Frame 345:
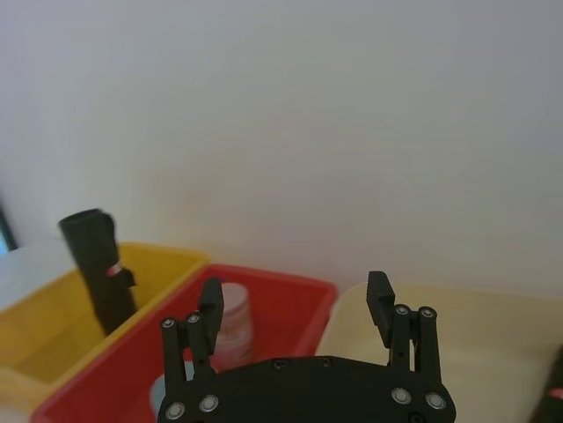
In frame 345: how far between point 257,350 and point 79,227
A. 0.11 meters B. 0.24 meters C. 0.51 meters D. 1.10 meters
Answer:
B
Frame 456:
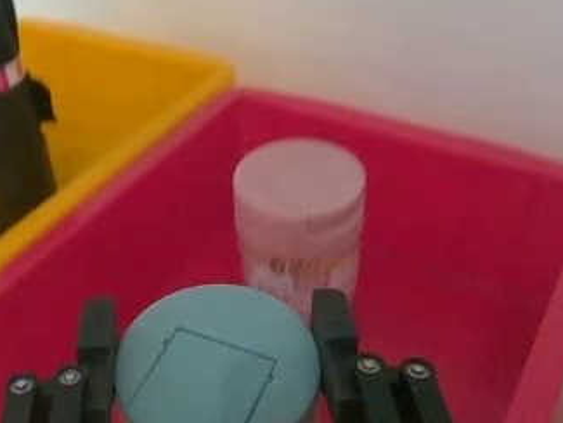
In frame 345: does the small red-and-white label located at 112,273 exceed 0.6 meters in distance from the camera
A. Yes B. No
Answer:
B
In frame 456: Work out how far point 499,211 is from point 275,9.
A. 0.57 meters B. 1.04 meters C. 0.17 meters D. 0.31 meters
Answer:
C
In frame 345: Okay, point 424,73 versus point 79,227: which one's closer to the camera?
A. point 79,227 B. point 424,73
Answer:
B
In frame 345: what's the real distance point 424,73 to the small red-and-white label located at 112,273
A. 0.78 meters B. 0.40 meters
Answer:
B
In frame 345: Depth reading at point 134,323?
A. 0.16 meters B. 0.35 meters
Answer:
B
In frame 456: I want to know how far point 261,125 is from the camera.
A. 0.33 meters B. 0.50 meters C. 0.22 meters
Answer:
A
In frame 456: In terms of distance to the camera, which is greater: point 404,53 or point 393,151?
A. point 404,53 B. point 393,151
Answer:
A
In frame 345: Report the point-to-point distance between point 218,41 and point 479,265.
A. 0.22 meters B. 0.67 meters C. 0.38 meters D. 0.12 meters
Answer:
C
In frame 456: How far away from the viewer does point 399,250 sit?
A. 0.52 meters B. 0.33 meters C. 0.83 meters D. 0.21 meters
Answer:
B
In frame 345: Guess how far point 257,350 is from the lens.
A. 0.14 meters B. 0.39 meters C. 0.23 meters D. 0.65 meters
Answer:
B
